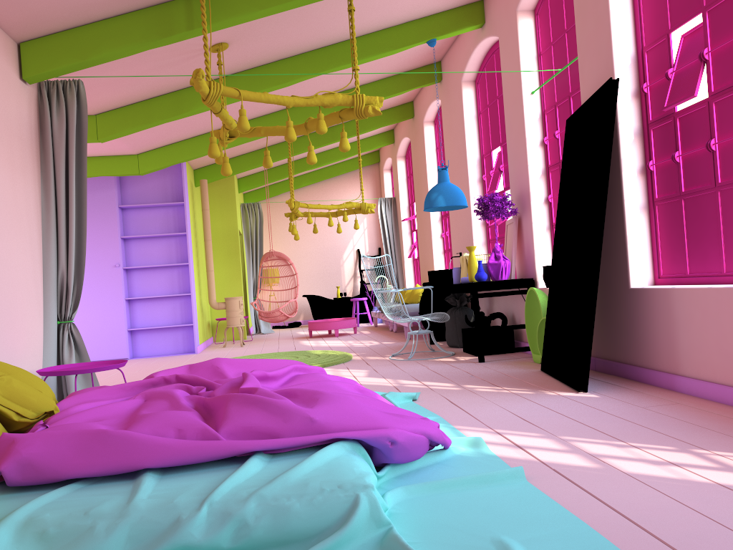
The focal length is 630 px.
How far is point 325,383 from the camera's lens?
320 cm

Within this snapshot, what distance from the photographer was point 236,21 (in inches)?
205

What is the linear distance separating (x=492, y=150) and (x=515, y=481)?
615 centimetres

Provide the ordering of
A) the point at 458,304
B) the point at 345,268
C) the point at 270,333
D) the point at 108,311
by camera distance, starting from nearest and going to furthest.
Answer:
the point at 458,304 < the point at 108,311 < the point at 270,333 < the point at 345,268

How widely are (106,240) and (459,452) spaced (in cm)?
791

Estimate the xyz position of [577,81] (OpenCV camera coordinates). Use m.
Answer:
(1.94, -1.84, 5.84)

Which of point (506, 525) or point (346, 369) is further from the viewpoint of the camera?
point (346, 369)

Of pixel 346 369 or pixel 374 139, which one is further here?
pixel 374 139

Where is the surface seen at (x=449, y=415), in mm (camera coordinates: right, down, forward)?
(532, 853, 4085)

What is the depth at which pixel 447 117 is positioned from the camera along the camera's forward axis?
9.37 metres

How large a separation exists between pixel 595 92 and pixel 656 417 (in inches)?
98.4

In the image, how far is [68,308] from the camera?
203 inches

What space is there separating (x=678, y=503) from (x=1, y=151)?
462 centimetres

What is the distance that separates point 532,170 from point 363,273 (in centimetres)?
926

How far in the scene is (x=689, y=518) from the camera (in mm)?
2163

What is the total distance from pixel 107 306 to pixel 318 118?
576cm

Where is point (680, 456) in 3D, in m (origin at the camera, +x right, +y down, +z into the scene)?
(1.41, 0.78, 2.86)

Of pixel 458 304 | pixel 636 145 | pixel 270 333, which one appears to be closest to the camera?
pixel 636 145

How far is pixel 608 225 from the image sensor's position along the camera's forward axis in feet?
16.6

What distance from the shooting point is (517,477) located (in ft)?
8.81

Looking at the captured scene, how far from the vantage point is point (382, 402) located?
3.12 meters

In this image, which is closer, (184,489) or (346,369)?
(184,489)

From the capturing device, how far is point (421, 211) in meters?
11.5
